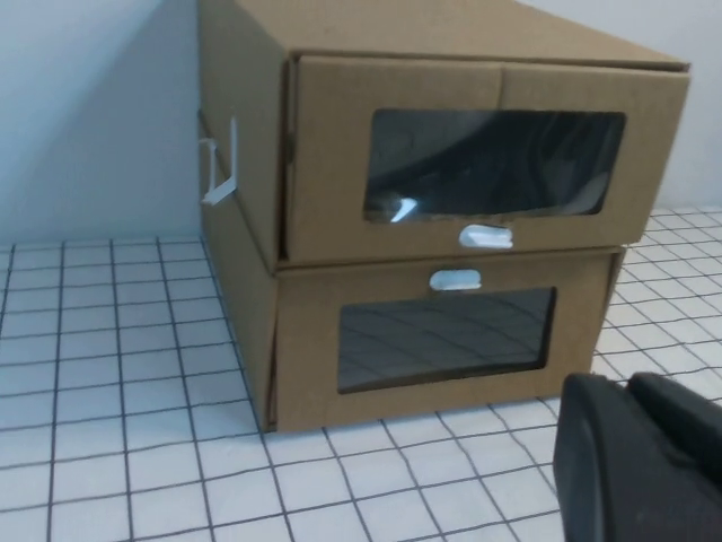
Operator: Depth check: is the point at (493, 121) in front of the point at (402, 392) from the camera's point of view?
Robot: yep
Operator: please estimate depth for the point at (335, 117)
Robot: That's 0.379 m.
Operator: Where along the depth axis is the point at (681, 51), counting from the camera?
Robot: Roughly 0.791 m.
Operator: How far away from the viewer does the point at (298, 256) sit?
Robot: Approximately 0.413 m.
